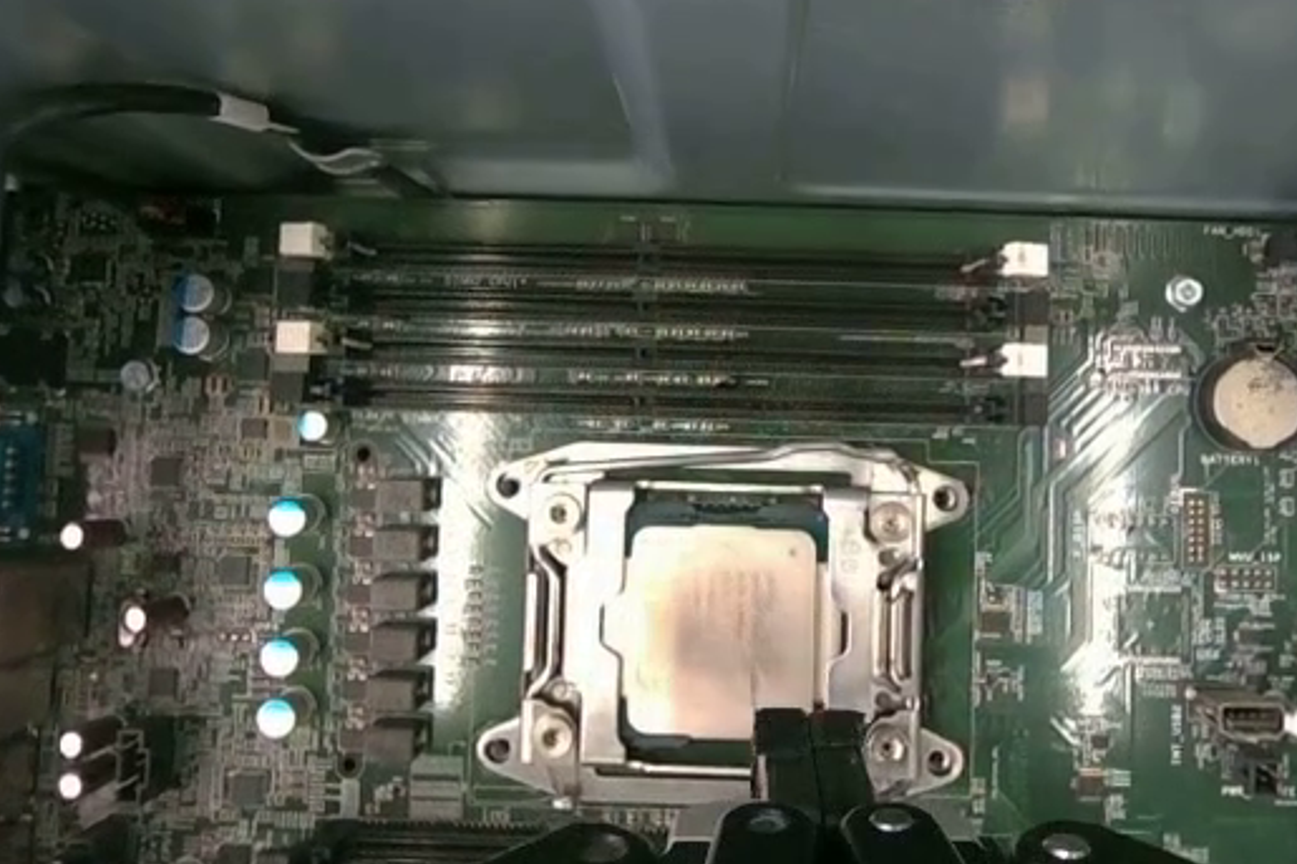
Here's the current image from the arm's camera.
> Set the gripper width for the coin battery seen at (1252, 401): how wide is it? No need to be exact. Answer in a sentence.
My estimate is 2 cm.
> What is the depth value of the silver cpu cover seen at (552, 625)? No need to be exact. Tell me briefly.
Approximately 21 cm.
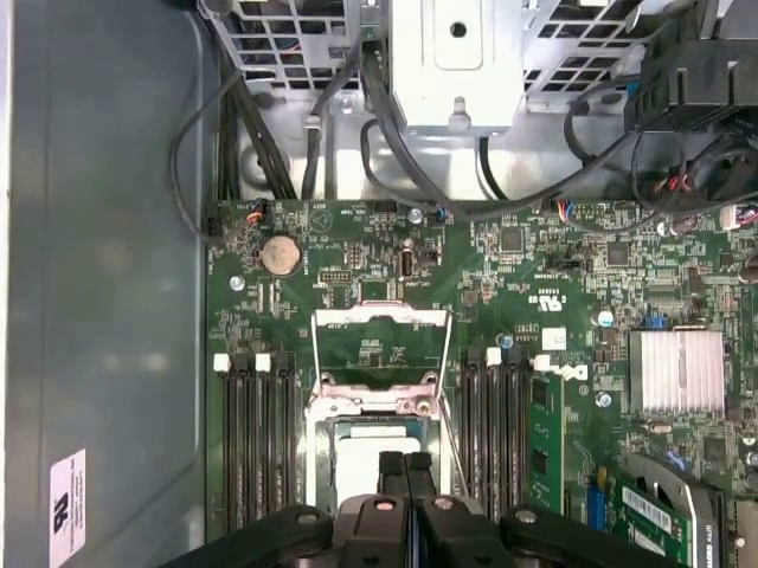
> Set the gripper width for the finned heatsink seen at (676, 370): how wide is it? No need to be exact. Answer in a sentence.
My estimate is 5 cm.
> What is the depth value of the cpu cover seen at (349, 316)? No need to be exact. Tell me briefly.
Approximately 25 cm.
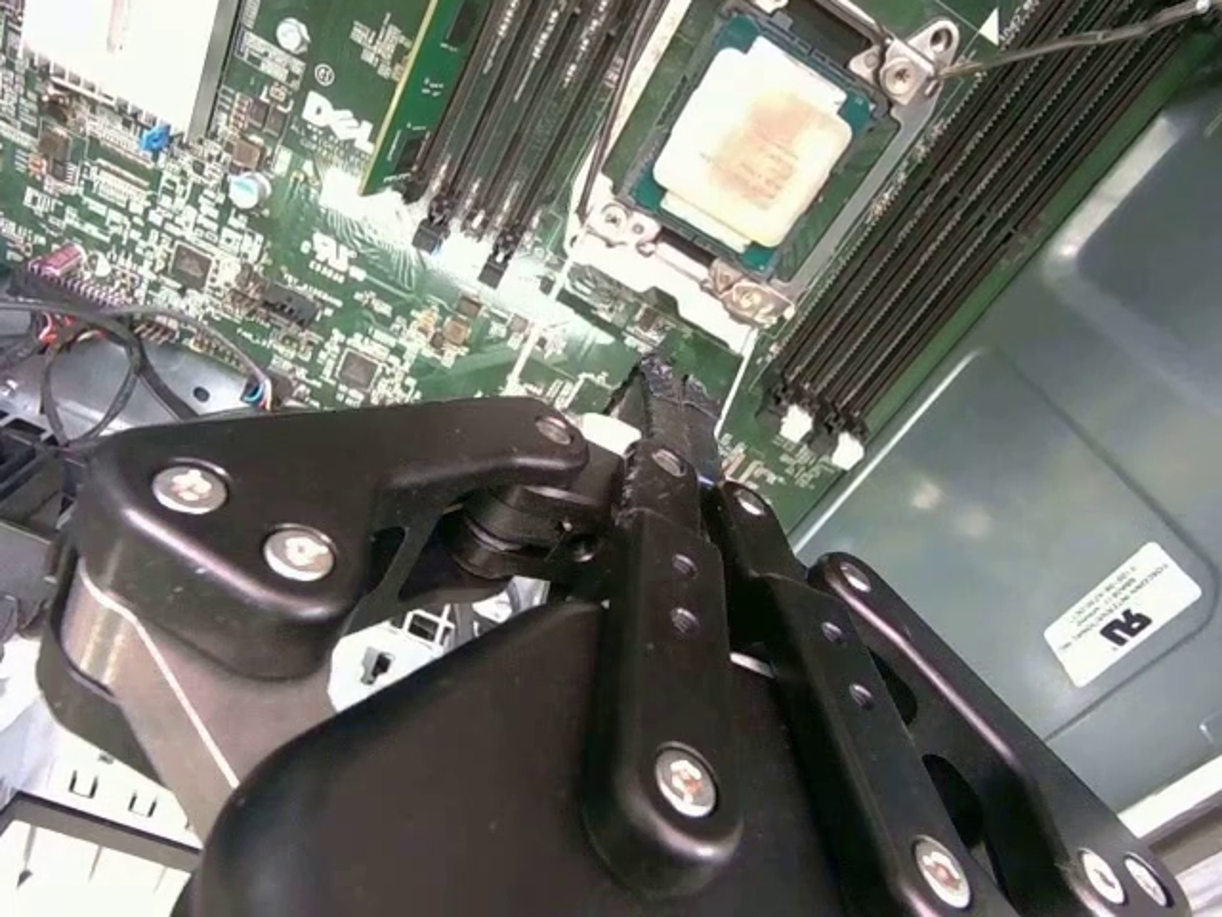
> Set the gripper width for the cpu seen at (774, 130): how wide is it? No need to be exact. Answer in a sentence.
My estimate is 4 cm.
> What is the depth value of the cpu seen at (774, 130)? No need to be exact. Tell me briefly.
Approximately 20 cm.
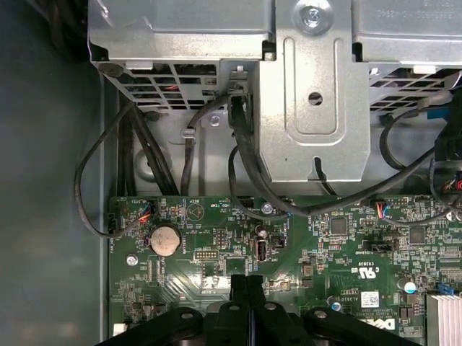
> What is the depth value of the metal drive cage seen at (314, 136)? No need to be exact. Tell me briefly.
Approximately 12 cm.
